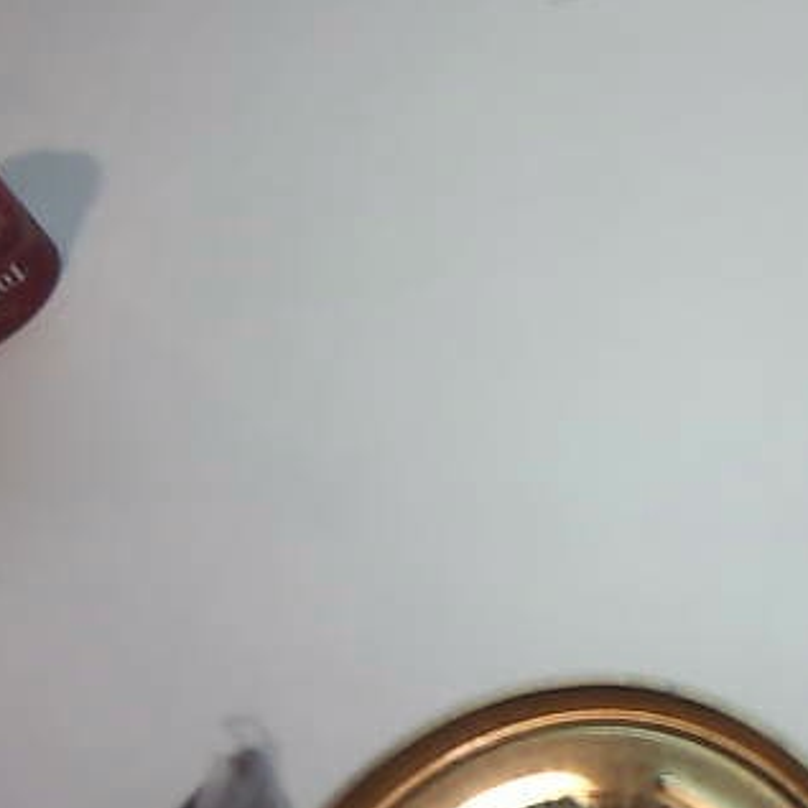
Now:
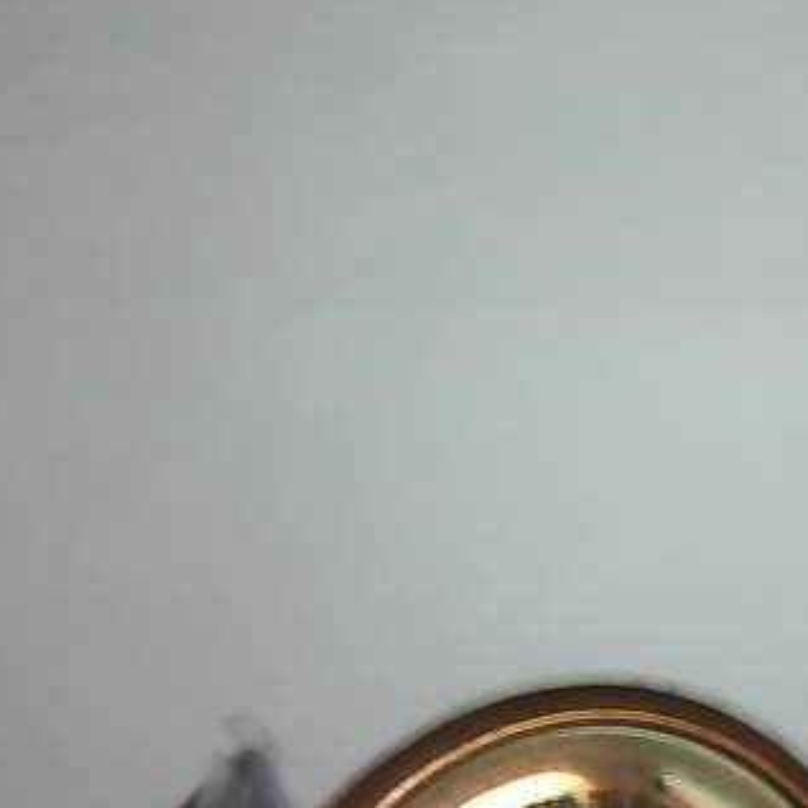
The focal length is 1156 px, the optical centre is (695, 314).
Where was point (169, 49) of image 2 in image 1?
[333, 227]
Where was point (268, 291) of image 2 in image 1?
[431, 498]
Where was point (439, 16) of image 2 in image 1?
[579, 204]
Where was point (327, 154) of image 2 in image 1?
[480, 351]
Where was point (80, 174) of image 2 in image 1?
[258, 359]
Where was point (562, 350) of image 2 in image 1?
[699, 581]
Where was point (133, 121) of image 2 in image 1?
[304, 304]
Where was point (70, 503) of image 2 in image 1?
[264, 710]
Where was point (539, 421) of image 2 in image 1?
[679, 657]
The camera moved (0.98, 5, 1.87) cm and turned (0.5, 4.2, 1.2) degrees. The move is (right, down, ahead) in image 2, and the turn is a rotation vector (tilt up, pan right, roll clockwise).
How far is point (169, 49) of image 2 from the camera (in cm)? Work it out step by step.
Same point in image 1: (333, 227)
Lens distortion: small
Without the rotation = (333, 227) rotated by (-0.5, -4.2, -1.2) degrees = (236, 244)
Shift in y = 244 − 49 = 195 px
Pixels from centre = 244 − 314 = -70 px
Depth = (focal length × move down − pixels from centre × move ahead) ÷ shift = (1156 × 5 − (-70) × 1.87) ÷ 195 = (5780 − (-130.9)) ÷ 195 = 5910.9 ÷ 195 = 30.3 cm
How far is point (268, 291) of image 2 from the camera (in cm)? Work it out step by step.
Same point in image 1: (431, 498)
Lens distortion: small
Without the rotation = (431, 498) rotated by (-0.5, -4.2, -1.2) degrees = (344, 519)
Shift in y = 519 − 291 = 228 px
Pixels from centre = 519 − 314 = 205 px
Depth = (focal length × move down − pixels from centre × move ahead) ÷ shift = (1156 × 5 − 205 × 1.87) ÷ 228 = (5780 − 383.35) ÷ 228 = 5396.65 ÷ 228 = 23.7 cm
